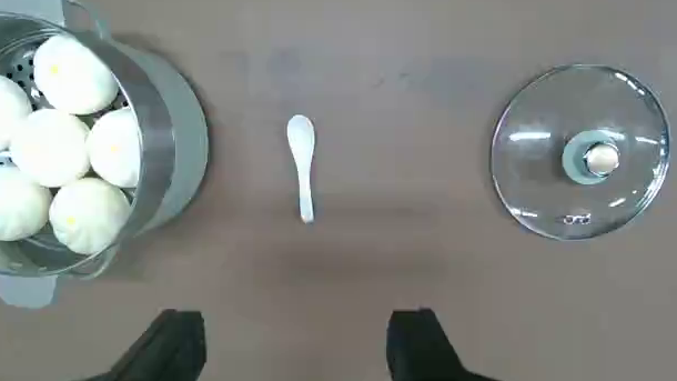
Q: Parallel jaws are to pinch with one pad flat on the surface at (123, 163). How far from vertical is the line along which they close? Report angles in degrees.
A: about 11 degrees
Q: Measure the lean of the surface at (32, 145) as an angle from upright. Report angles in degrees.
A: about 82 degrees
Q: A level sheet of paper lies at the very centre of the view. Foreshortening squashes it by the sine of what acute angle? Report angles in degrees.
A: about 80 degrees
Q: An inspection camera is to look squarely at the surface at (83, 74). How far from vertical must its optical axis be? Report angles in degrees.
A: about 19 degrees
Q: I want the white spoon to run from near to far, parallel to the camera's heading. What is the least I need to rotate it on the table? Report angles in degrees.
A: about 1 degree
